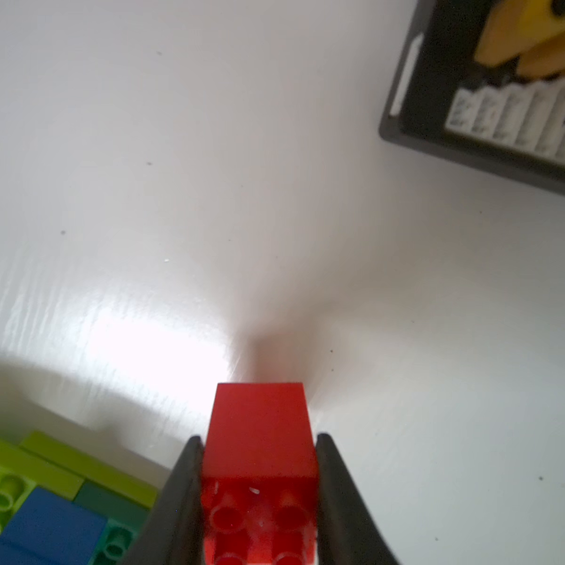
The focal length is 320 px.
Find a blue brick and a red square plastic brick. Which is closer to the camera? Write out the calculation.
Blue brick: at (52, 528), depth: about 11.6 cm
Red square plastic brick: at (259, 464), depth: about 8.2 cm
Compare the depths: 8.2 < 11.6
Answer: red square plastic brick
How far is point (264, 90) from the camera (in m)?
0.10
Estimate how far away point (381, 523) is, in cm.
15.6
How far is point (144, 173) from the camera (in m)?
0.11
